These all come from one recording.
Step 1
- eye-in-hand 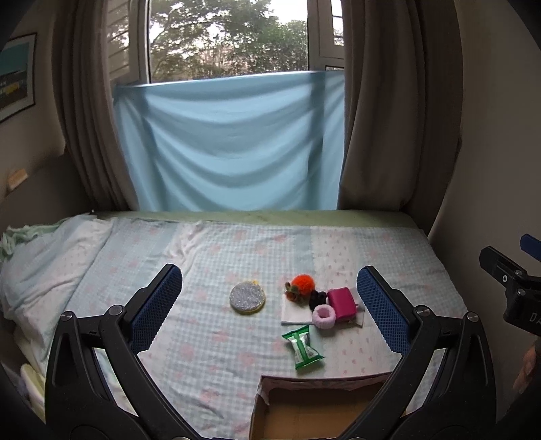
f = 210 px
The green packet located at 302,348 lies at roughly 416 millimetres from the camera.
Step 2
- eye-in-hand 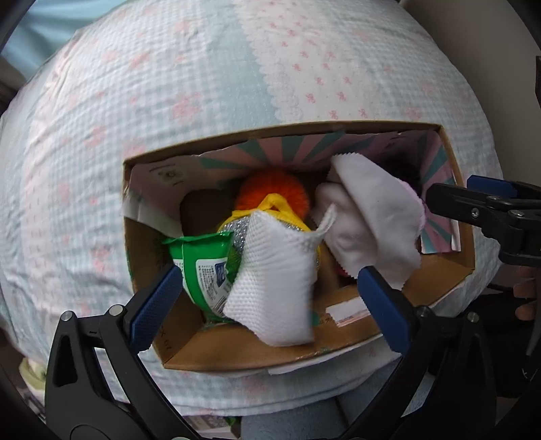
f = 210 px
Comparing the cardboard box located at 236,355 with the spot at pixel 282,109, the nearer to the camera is the cardboard box located at 236,355.
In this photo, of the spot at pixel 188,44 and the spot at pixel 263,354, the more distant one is the spot at pixel 188,44.
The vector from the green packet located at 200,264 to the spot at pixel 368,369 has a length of 266 millimetres.
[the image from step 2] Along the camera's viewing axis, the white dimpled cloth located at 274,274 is 135 millimetres out.
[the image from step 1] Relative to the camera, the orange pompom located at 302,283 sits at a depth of 563 millimetres.
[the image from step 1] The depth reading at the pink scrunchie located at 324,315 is 493 millimetres.
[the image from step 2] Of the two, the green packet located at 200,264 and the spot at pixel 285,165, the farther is the spot at pixel 285,165.
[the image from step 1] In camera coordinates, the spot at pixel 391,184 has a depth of 816 millimetres.
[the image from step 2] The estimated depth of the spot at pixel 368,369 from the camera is 201 millimetres.
